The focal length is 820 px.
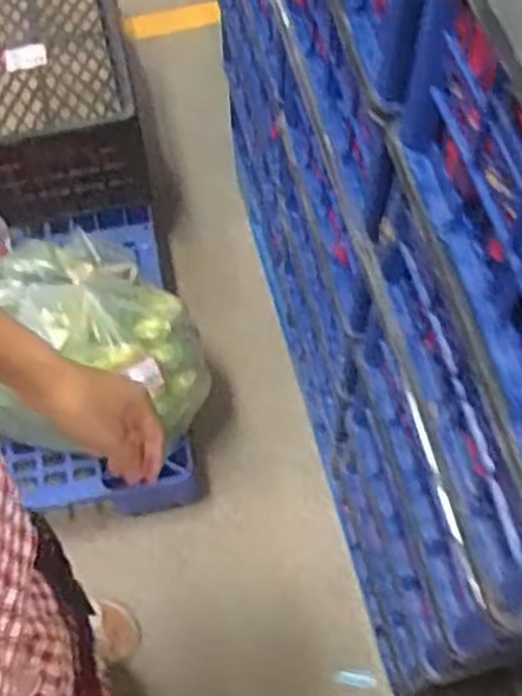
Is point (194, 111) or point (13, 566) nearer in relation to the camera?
point (13, 566)

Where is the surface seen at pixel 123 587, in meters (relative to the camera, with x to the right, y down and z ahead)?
(-0.234, 0.409, 1.413)

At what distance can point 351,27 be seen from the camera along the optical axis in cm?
60.7

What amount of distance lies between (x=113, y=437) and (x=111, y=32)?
1114mm

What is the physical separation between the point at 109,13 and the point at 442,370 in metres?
1.181

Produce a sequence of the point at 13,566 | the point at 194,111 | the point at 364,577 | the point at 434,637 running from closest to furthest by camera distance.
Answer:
1. the point at 13,566
2. the point at 434,637
3. the point at 364,577
4. the point at 194,111

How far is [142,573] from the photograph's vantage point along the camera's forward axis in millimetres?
1427

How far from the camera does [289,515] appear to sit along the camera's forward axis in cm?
146.2

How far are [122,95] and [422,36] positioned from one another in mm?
1044

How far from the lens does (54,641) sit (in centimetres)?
49.4

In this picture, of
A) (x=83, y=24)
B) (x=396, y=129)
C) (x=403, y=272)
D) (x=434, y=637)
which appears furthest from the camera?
(x=83, y=24)

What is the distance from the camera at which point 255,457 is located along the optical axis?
1.524m

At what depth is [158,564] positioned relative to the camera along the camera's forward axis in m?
1.436

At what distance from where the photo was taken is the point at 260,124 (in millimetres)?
1292

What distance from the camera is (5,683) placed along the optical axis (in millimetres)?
347

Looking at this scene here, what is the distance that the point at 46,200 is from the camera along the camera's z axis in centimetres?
153.7

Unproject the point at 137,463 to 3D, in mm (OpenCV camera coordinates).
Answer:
(-98, 93, 662)

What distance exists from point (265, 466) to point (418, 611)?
0.663 meters

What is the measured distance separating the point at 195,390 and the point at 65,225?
48.8 centimetres

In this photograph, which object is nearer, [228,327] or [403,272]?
[403,272]

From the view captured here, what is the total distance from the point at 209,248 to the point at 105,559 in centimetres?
65.4

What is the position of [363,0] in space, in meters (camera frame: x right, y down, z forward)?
(0.076, -0.258, 0.612)

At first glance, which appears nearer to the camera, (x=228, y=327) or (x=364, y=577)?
(x=364, y=577)
